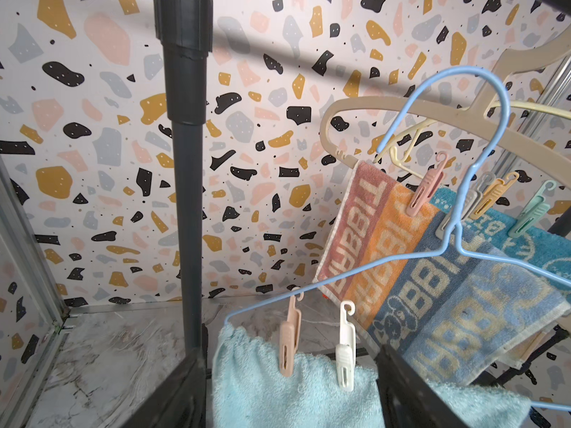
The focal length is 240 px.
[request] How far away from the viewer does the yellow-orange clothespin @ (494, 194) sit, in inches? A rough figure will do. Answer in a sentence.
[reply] The yellow-orange clothespin @ (494, 194) lies at roughly 12 in from the camera.
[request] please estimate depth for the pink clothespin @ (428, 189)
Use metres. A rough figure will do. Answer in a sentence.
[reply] From the lens, the pink clothespin @ (428, 189) is about 0.27 m away.
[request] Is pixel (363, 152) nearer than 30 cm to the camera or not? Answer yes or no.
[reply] no
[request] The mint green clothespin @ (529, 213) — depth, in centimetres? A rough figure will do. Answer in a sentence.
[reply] From the lens, the mint green clothespin @ (529, 213) is about 29 cm away.
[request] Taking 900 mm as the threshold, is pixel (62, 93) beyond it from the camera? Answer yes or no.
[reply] no
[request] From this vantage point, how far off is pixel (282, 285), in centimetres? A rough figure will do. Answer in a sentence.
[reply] Pixel (282, 285) lies at roughly 77 cm from the camera.
